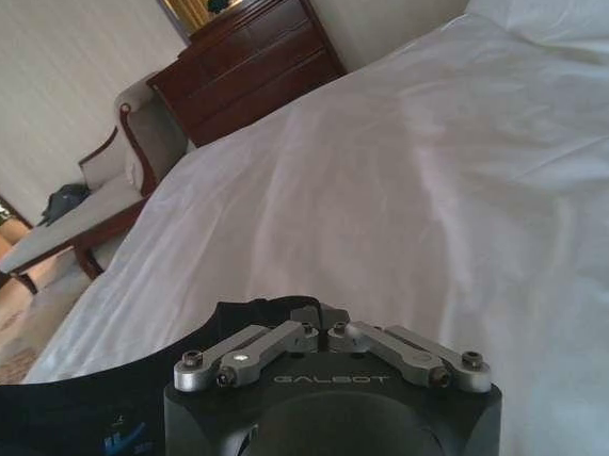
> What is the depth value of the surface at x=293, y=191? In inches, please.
Around 28.6 in.
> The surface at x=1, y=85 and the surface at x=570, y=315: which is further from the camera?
The surface at x=1, y=85.
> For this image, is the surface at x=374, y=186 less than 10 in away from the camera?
No.
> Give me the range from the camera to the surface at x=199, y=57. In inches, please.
Around 100.3 in.
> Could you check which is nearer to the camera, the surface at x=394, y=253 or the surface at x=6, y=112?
The surface at x=394, y=253.
